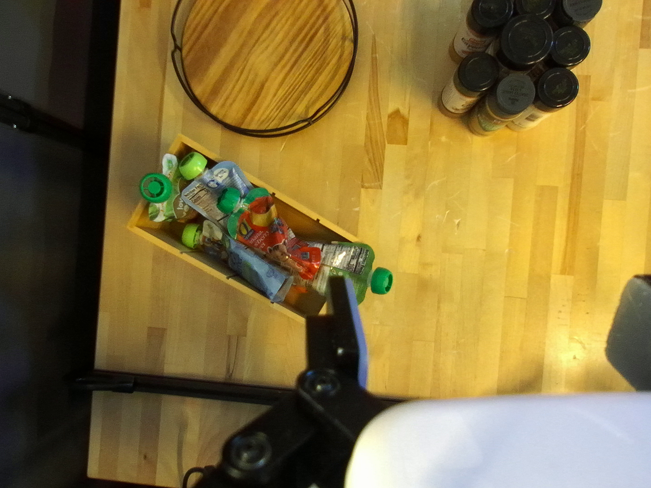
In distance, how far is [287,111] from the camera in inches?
24.75

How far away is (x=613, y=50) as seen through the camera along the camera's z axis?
64.3 cm

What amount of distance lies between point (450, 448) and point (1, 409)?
797 millimetres

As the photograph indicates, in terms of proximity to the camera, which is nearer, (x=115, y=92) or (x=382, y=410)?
(x=382, y=410)

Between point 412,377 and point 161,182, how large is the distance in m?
0.411

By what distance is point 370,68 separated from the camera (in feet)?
2.133

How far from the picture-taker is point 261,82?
0.629 m

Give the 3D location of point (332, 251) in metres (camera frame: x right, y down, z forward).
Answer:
(0.007, 0.009, 0.591)

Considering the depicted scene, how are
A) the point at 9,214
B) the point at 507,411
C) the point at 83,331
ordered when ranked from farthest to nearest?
1. the point at 83,331
2. the point at 9,214
3. the point at 507,411

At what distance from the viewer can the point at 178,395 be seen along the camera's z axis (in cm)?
63.8

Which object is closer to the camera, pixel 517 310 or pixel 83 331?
pixel 517 310

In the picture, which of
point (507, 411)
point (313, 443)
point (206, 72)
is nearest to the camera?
point (507, 411)

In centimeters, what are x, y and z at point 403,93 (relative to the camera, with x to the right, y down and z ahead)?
(10.3, -20.1, 64.9)

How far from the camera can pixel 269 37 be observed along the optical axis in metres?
0.628

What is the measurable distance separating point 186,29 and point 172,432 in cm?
55.8

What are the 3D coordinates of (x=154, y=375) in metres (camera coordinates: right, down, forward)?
(-0.242, 0.186, 0.653)

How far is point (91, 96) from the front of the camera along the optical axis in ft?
2.878

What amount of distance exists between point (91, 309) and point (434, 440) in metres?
0.934

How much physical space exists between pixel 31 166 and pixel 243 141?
354 mm

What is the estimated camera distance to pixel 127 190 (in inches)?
25.85

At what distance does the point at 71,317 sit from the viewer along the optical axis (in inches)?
32.52

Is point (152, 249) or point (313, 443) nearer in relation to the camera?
point (313, 443)

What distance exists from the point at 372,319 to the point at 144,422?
0.355 meters
